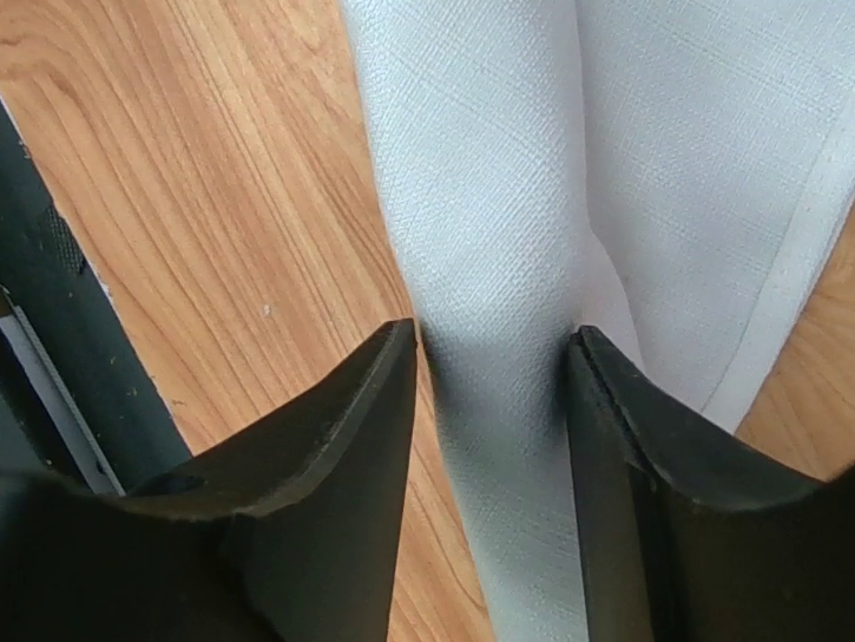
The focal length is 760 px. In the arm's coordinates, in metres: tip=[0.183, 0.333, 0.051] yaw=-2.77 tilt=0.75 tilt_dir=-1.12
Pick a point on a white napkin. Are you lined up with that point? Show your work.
White napkin: at (648, 6)
Going straight down, the gripper lands at: (485, 343)
Offset right in the picture ≈ 0.034 m
Offset up in the picture ≈ 0.069 m
Picture right, in the arm's axes = (cos(yaw), sin(yaw)) = (cos(-2.77), sin(-2.77)) = (-0.932, -0.363)
Picture up, in the arm's axes = (-sin(yaw), cos(yaw)) = (0.363, -0.932)
Move = offset right × picture right + offset up × picture up = 0.034 × (-0.932, -0.363) + 0.069 × (0.363, -0.932) = (-0.007, -0.077) m
Goal = tip + move = (0.183, 0.333) + (-0.007, -0.077) = (0.176, 0.256) m
Distance to move = √((-0.007)² + (-0.077)²) = 0.077 m
Lined up (within 0.02 m)? 0.077 ≥ 0.02, so no
